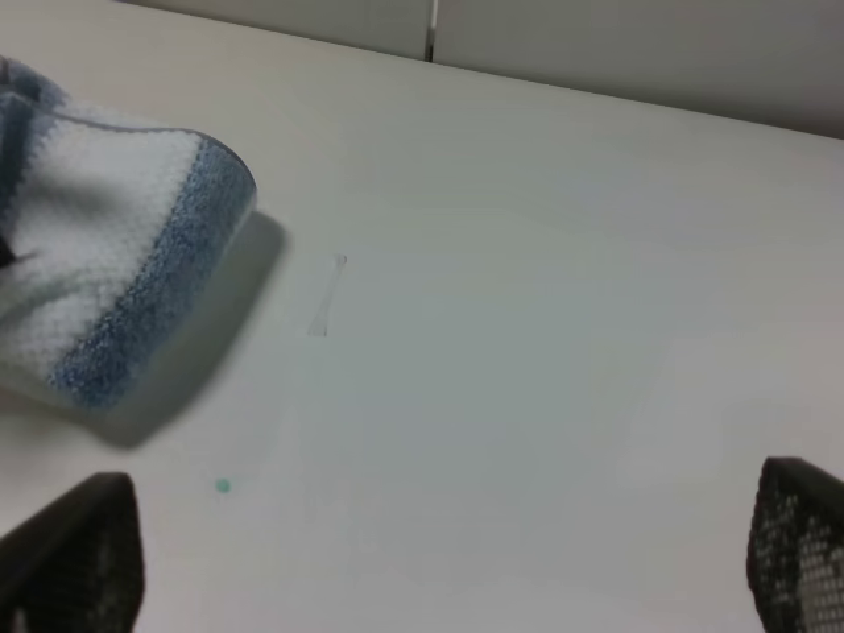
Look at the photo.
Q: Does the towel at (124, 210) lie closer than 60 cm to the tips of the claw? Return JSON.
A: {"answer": true}
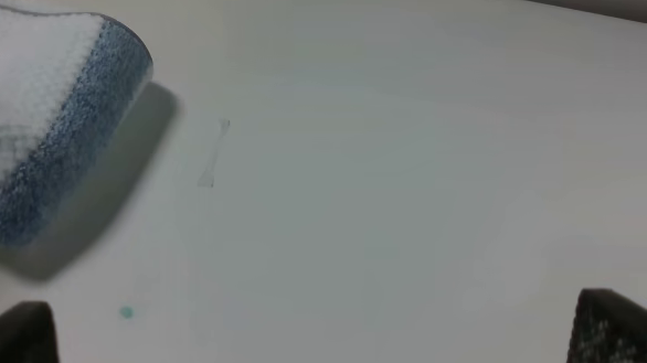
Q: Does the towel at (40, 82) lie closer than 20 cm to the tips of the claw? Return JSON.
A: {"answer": false}
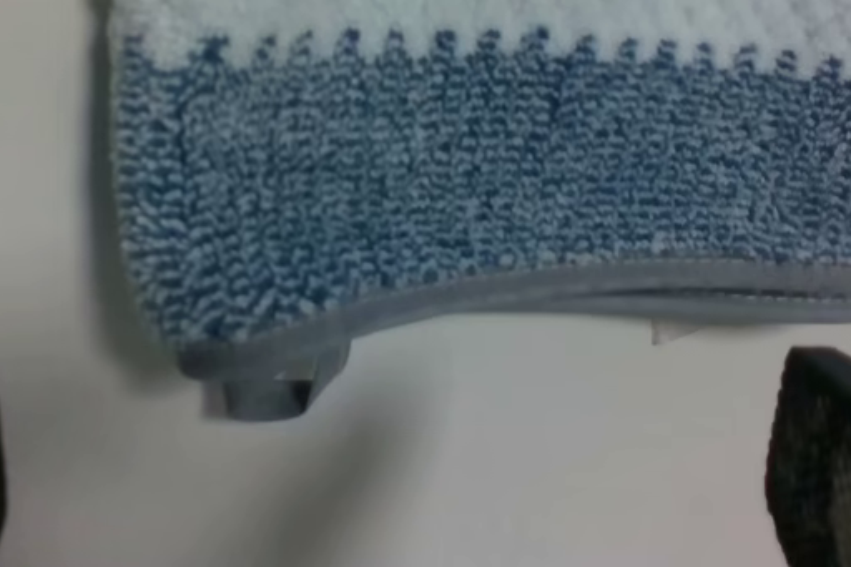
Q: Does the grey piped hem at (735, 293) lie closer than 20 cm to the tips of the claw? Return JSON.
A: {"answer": true}
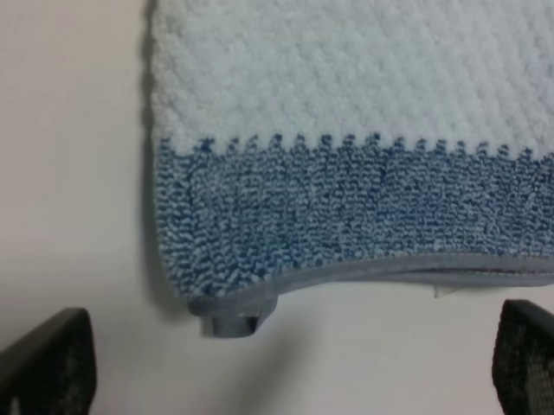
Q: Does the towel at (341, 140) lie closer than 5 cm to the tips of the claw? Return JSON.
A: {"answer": false}
